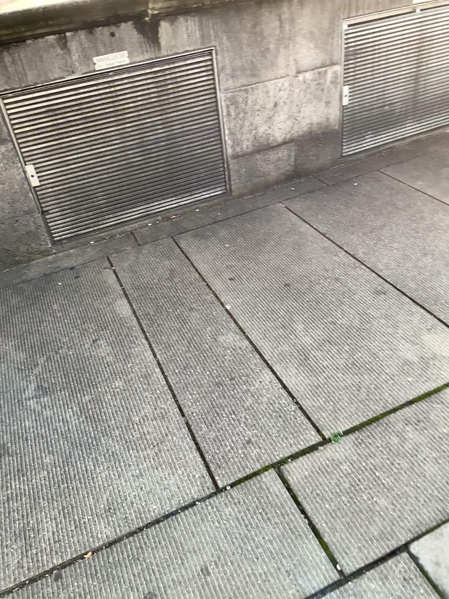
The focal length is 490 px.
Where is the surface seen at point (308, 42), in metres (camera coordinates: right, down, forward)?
(0.50, -1.48, 2.91)

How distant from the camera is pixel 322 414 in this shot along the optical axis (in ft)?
5.82

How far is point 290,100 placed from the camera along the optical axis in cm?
306

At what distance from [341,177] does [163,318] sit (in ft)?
5.62

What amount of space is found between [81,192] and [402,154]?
222 centimetres

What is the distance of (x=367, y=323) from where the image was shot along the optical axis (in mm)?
2131

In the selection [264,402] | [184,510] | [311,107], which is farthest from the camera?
[311,107]

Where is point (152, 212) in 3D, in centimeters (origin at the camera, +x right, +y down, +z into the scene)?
(-45, -50, 309)

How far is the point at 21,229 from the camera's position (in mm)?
2844

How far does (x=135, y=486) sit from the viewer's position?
164 cm

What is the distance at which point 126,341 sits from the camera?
2.24m

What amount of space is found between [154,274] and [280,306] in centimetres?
77

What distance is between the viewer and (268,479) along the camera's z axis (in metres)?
1.59

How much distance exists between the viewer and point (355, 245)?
104 inches

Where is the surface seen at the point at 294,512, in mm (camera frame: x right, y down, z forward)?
(215, 661, 1492)

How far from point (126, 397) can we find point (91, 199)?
143 cm

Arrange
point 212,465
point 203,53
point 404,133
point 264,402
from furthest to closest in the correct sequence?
point 404,133 > point 203,53 > point 264,402 > point 212,465

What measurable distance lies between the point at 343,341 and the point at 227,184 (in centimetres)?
153

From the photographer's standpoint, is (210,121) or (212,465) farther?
(210,121)

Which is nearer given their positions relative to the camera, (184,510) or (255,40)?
(184,510)

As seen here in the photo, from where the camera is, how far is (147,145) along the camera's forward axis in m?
2.89

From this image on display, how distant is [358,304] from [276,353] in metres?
0.47

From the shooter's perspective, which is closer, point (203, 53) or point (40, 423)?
point (40, 423)
